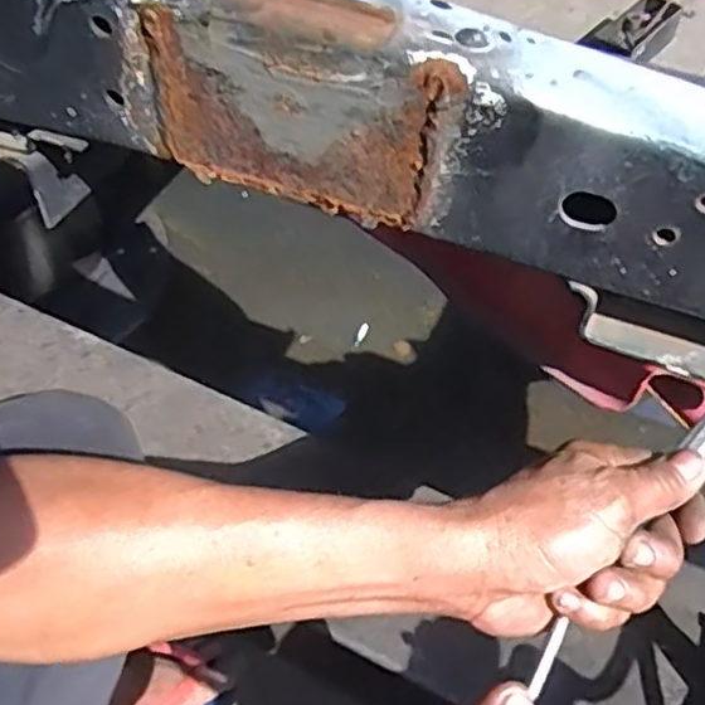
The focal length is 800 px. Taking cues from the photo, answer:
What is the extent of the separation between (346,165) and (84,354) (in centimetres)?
38.0

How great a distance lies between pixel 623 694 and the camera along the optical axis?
52.2 cm

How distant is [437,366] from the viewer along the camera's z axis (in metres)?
1.137

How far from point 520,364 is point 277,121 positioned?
31.00 inches

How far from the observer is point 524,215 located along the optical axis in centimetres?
37.0

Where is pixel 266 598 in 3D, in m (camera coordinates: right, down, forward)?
(-0.037, 0.104, 0.350)

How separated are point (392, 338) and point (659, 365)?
0.750 metres

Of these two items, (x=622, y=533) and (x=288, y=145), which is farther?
(x=288, y=145)

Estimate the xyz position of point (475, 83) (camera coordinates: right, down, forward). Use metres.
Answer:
(0.052, -0.114, 0.330)

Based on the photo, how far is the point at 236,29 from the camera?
1.131ft

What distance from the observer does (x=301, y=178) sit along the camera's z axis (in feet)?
1.309

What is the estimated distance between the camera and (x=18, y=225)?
1097 millimetres

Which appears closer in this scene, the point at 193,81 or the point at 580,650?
the point at 193,81

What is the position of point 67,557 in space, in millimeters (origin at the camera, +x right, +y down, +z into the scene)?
(-114, 81, 327)

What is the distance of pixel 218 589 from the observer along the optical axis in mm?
342

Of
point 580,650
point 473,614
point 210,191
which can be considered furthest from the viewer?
point 210,191

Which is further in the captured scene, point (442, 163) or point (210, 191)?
point (210, 191)

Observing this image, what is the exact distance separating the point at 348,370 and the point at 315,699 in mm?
445

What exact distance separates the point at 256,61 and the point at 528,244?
154mm

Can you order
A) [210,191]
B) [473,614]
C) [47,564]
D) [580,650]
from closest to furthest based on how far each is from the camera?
1. [47,564]
2. [473,614]
3. [580,650]
4. [210,191]

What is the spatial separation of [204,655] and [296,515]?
59.1 centimetres

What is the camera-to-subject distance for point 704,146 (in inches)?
12.80

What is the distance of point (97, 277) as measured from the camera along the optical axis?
115.8cm
